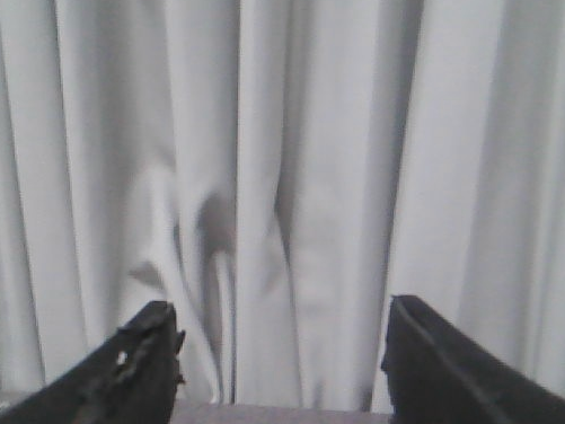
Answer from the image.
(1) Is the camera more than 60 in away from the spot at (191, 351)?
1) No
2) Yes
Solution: 1
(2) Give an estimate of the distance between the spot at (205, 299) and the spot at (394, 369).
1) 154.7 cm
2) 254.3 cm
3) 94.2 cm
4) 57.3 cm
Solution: 4
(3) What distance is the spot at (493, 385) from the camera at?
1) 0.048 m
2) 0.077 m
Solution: 2
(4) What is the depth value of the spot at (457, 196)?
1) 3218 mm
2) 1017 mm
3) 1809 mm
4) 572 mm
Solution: 4
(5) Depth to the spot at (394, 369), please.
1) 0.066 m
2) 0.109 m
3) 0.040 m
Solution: 2
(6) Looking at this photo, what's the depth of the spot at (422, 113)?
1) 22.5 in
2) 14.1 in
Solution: 1
